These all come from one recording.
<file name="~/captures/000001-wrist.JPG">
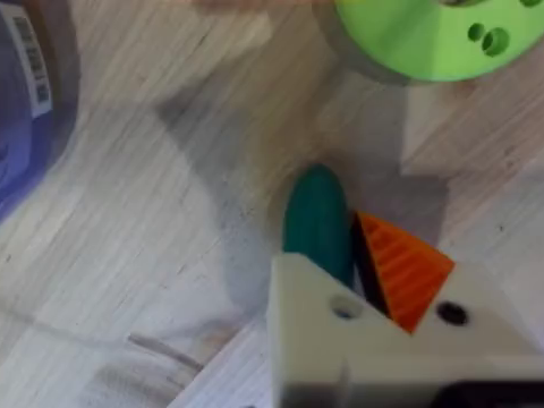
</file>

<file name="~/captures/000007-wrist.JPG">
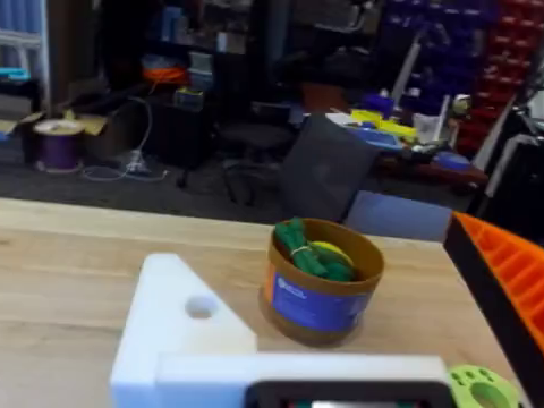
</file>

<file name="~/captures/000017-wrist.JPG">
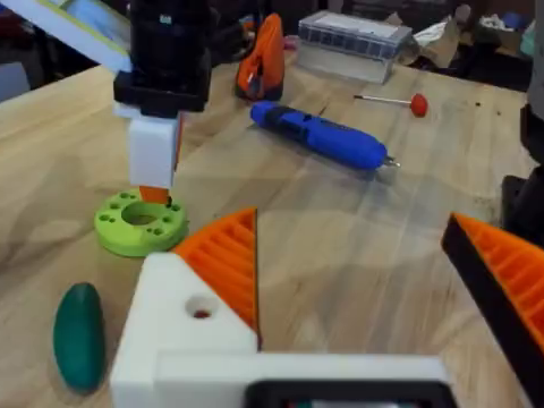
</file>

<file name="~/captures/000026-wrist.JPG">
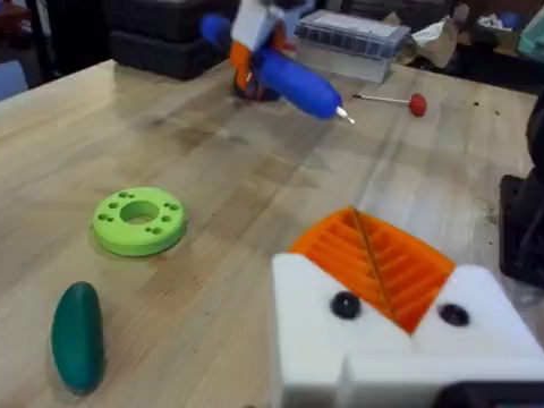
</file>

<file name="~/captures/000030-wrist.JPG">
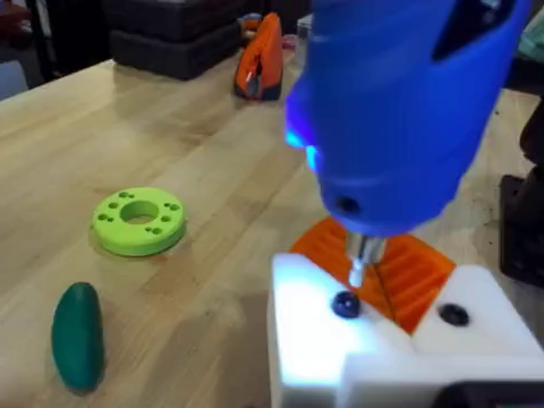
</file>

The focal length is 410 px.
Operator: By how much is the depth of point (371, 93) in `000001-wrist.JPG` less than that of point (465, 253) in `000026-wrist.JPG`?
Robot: 26.1 centimeters
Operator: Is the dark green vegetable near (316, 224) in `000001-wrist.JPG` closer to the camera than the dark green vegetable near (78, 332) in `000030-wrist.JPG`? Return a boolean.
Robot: true
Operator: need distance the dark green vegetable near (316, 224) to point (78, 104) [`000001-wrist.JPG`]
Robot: around 11.4 centimeters
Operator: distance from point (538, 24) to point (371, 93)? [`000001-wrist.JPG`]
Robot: around 6.2 centimeters
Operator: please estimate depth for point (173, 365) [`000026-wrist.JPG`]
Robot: around 30.2 centimeters
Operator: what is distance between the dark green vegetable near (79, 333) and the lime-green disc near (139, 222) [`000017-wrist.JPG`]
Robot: around 15.5 centimeters
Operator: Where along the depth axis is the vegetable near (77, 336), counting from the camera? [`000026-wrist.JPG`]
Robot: around 27.9 centimeters
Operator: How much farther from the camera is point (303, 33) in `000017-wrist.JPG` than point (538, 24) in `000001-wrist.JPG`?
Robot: 67.4 centimeters
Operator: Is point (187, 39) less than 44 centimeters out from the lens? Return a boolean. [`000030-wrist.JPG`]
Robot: false
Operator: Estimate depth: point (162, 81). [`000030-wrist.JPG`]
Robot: around 72.5 centimeters
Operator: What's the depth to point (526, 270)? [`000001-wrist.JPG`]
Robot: around 22.3 centimeters
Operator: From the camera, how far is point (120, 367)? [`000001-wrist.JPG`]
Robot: around 22.7 centimeters
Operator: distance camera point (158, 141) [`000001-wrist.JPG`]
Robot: around 17.9 centimeters
